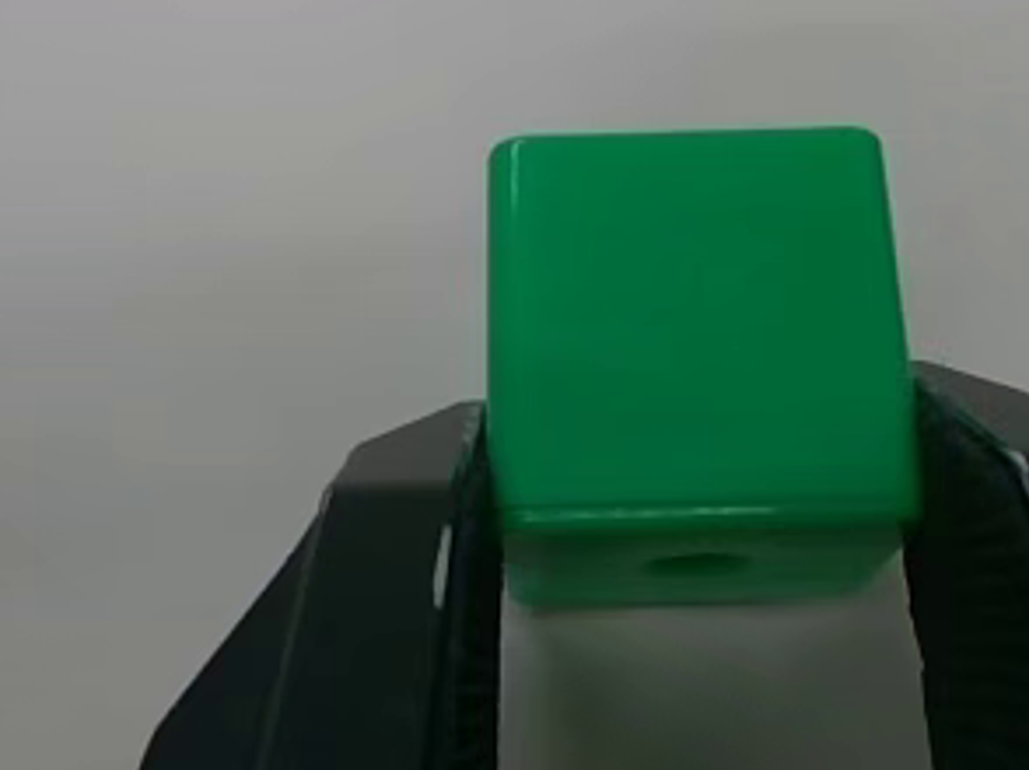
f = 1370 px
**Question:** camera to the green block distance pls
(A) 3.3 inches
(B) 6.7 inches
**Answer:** A

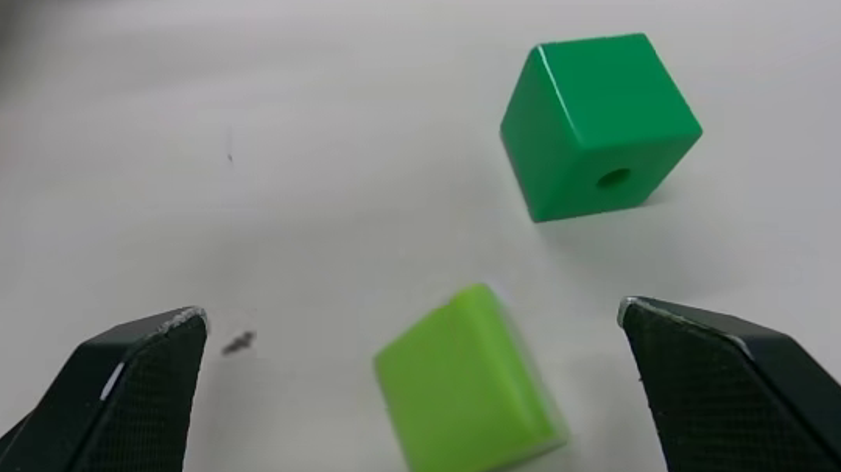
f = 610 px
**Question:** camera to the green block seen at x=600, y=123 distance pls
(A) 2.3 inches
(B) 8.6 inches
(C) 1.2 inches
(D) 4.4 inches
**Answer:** D

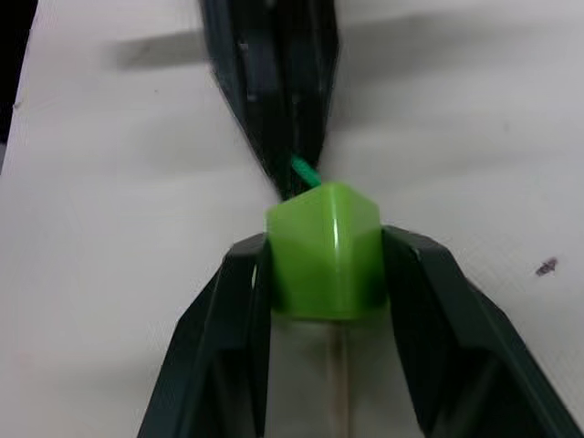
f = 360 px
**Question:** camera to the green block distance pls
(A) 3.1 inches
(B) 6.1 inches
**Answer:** A

